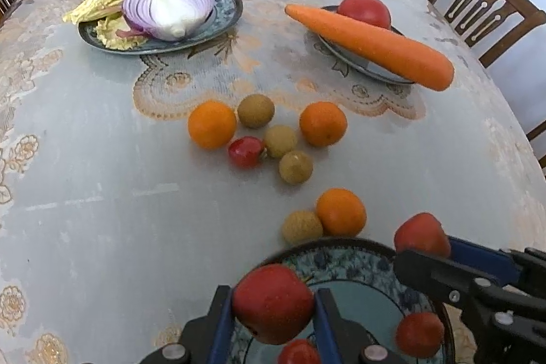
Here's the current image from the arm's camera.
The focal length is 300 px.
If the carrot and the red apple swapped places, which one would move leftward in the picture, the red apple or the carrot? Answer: The carrot.
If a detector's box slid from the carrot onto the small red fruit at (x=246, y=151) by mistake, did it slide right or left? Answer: Left.
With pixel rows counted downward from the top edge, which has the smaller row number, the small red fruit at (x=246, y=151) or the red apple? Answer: The small red fruit.
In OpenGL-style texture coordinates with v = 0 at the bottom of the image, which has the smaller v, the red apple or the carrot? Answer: The red apple.
